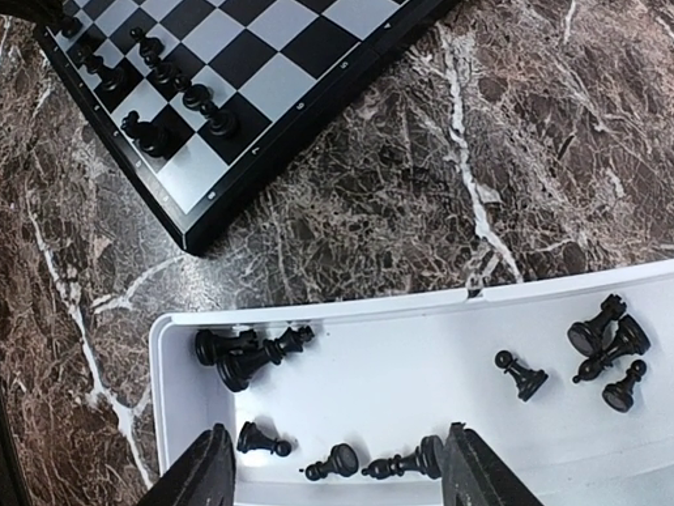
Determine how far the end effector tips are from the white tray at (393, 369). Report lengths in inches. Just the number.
4.0
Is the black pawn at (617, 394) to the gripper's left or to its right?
right
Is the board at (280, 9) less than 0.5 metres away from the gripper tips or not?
Yes
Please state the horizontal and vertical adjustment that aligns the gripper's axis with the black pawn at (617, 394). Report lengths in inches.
right: 4.7 / down: 1.8
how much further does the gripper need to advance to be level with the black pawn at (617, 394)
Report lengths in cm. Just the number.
4.8
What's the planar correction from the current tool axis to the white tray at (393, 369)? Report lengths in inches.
right: 1.0 / down: 2.1
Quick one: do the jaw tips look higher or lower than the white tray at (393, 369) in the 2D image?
Lower
